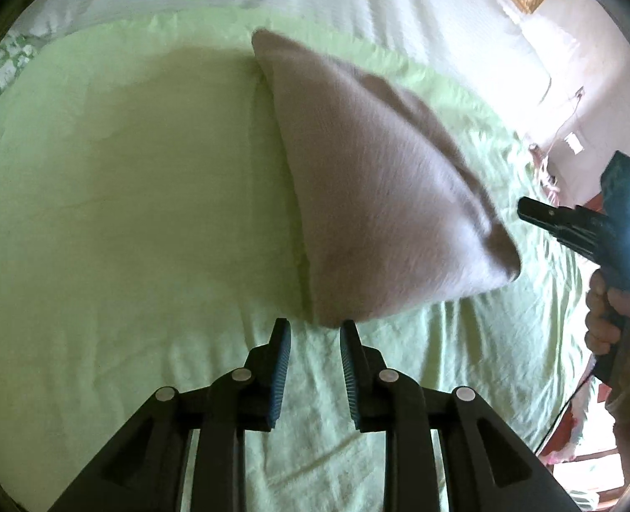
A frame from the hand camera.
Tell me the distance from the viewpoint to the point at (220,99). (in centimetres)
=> 20.3 centimetres.
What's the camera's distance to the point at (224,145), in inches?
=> 7.4 inches.
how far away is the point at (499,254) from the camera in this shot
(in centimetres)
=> 19.8 centimetres.
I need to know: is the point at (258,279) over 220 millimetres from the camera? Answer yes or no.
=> No.
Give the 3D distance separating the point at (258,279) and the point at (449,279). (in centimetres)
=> 12.8 centimetres.
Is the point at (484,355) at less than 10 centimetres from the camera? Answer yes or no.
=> No.
